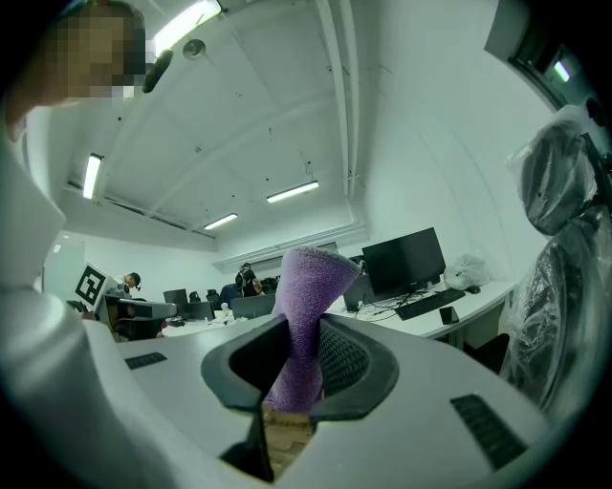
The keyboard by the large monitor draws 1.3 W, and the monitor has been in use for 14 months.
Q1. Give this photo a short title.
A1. Gripper view in a white office

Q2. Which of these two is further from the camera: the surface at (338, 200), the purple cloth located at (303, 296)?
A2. The surface at (338, 200).

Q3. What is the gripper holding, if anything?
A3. A purple cloth

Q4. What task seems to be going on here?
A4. A gripper is picking up or moving a purple cloth over a white desk.

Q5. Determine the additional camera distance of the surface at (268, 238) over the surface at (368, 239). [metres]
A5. 0.67 meters.

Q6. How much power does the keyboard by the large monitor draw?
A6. 1.3 W

